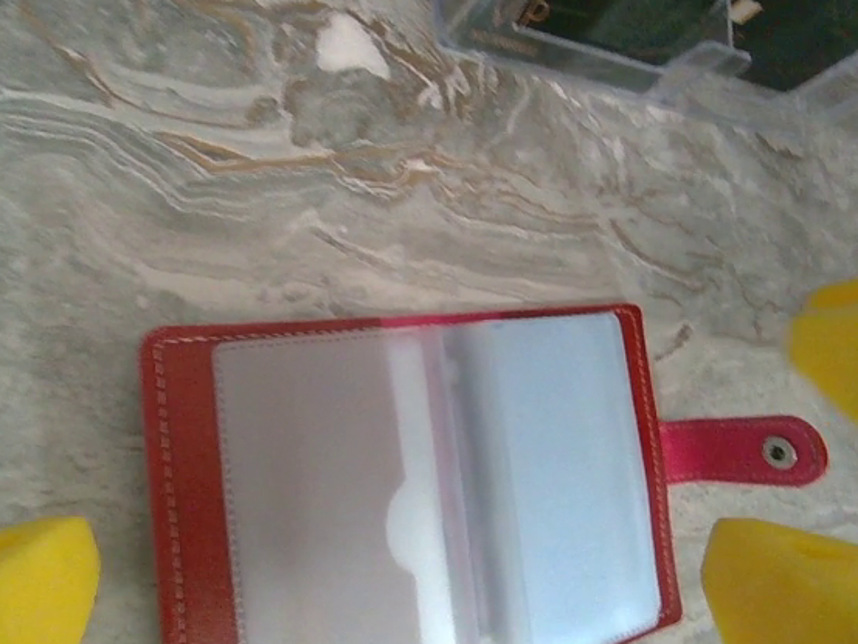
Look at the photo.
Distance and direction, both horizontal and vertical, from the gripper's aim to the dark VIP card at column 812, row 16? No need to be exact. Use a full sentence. In its own frame, the gripper should go toward the dark VIP card at column 812, row 16 by 15 centimeters right and 8 centimeters up.
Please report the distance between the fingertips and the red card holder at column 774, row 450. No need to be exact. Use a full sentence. Measured from the fingertips, the red card holder at column 774, row 450 is 14 centimeters away.
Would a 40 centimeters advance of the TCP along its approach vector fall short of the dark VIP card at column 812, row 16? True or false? False.
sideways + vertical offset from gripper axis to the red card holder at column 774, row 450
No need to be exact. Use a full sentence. To line the gripper up with the red card holder at column 774, row 450 in its own frame, it should move 11 centimeters right and 4 centimeters down.
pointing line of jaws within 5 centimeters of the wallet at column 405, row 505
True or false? True.
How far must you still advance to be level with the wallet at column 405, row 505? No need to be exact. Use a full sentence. In the gripper's forward direction, the gap from the tips to the wallet at column 405, row 505 measures 5 centimeters.
